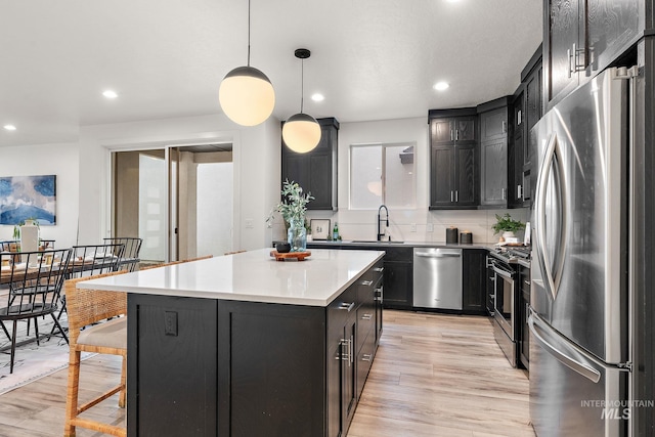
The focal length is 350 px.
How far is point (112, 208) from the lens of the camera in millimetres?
5594

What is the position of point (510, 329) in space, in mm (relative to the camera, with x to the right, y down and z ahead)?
(1540, 932, 2945)

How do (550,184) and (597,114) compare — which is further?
(550,184)

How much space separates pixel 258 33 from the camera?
2.76m

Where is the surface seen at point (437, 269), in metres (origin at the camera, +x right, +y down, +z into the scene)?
(1.39, 0.65, 4.41)

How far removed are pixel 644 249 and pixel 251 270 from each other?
179 centimetres

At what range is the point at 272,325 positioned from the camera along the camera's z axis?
4.83ft

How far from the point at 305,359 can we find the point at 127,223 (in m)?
5.52

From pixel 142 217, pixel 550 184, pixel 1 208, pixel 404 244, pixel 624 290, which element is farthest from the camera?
pixel 1 208

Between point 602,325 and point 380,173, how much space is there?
4.29 meters

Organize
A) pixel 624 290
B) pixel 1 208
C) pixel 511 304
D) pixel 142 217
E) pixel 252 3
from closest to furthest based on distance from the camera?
1. pixel 624 290
2. pixel 252 3
3. pixel 511 304
4. pixel 142 217
5. pixel 1 208

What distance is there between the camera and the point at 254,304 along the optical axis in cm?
149

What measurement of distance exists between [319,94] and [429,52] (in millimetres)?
1434

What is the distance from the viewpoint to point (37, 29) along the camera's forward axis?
8.99 ft

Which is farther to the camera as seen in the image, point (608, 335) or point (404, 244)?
point (404, 244)

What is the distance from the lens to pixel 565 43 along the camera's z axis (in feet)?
5.40

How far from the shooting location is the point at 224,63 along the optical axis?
3.32m

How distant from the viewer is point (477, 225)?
16.0ft

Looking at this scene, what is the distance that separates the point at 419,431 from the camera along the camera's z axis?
1.99 meters

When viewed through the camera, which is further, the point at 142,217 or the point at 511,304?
the point at 142,217

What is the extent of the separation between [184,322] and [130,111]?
4.24 meters

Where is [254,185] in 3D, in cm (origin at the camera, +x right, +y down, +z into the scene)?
(-101, -45, 480)

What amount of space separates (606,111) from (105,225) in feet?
20.5
